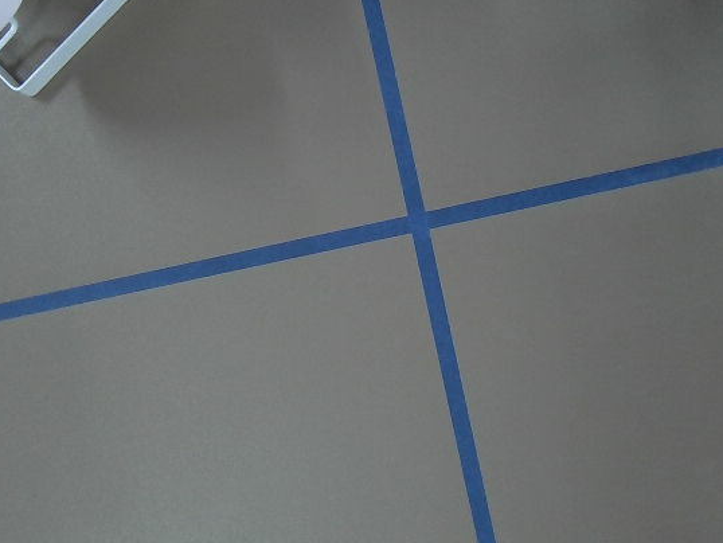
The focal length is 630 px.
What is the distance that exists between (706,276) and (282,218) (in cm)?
23.7

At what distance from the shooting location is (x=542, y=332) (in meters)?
0.347

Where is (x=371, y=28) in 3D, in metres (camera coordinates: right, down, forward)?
(0.006, -0.136, 0.348)

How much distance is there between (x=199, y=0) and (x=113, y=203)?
4.98 inches

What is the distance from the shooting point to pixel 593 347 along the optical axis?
1.132 ft

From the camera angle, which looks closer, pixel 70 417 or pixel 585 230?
pixel 585 230

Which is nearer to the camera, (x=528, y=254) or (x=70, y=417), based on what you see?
(x=528, y=254)

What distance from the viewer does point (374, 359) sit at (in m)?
0.355

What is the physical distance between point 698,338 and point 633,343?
3.5cm

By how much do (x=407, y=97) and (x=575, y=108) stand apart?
0.093 m

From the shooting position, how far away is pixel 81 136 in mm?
364

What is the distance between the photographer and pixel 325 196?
35.4 cm

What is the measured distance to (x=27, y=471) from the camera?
37.4cm

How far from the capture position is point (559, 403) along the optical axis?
1.141 feet

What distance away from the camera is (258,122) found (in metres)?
0.355

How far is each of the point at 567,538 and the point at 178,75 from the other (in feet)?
1.122

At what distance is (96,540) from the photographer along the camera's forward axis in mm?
372

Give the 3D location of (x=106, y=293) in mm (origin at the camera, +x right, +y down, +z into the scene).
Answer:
(-148, 13, 366)

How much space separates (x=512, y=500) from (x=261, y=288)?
185mm

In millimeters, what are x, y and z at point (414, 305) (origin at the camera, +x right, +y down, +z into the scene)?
(30, 19, 352)
